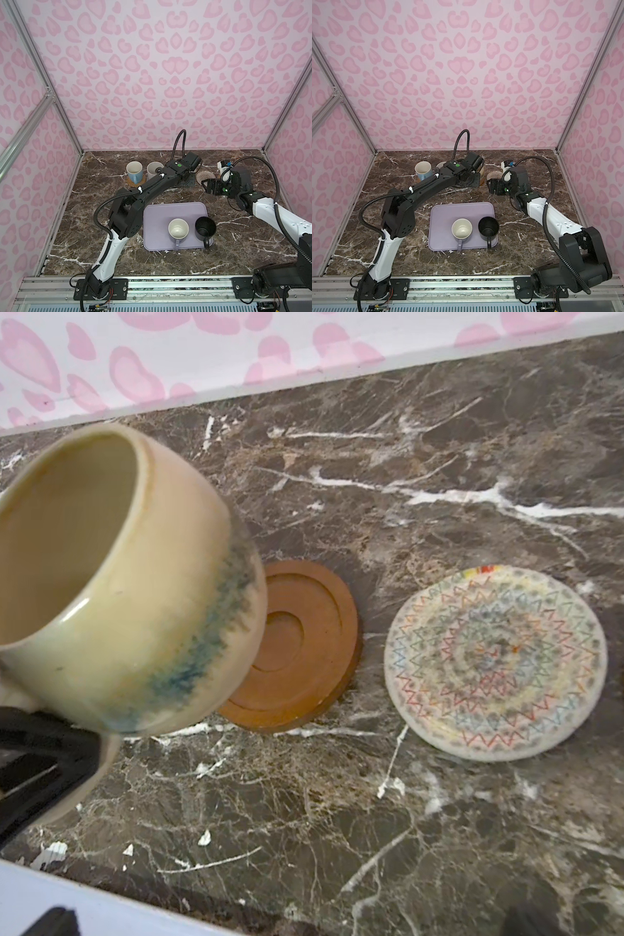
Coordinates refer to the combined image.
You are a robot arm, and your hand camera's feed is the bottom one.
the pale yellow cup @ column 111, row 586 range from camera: 14 centimeters
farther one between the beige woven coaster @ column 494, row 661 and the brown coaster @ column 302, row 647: the brown coaster
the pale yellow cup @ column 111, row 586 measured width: 11 centimeters
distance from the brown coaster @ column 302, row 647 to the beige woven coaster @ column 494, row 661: 11 centimeters
